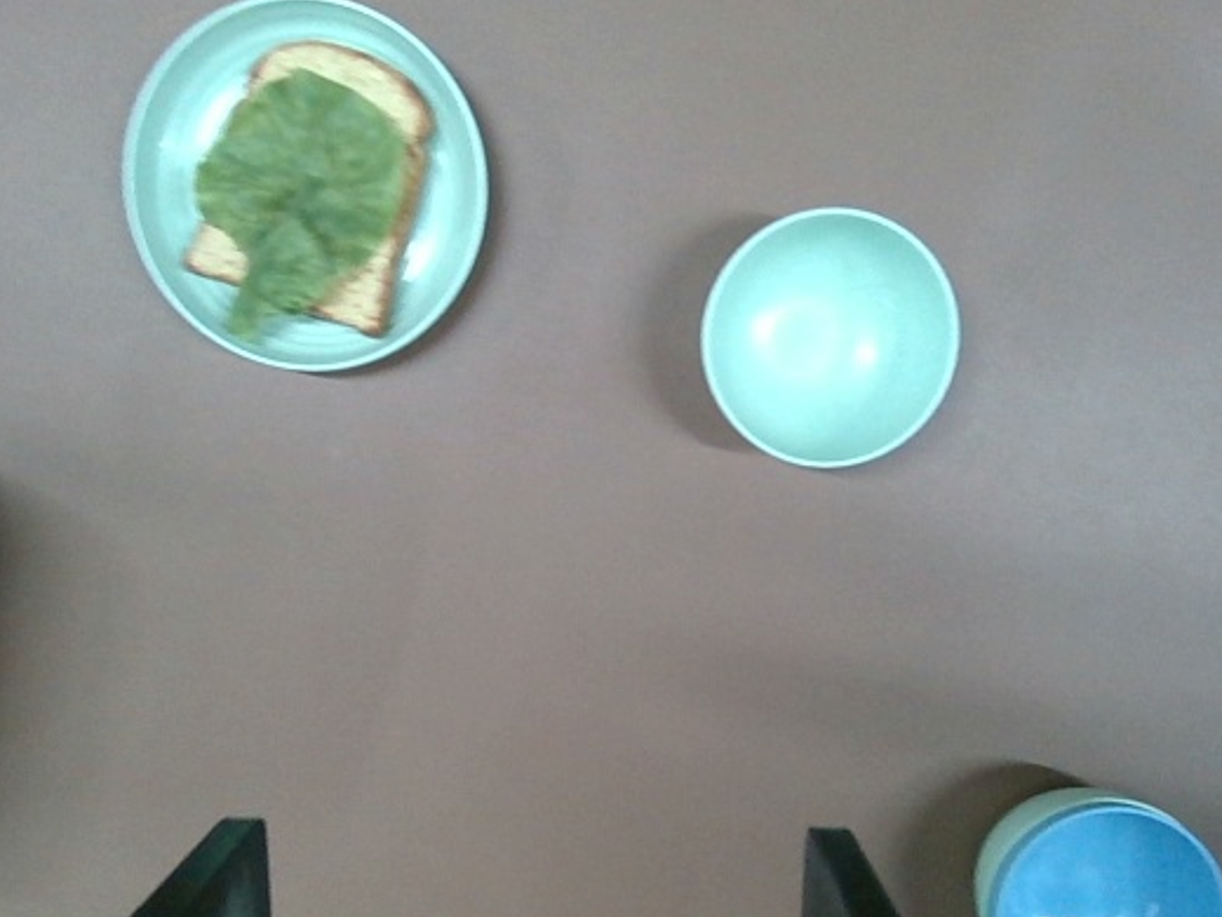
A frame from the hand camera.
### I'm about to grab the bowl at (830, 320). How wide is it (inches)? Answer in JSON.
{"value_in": 5.3}

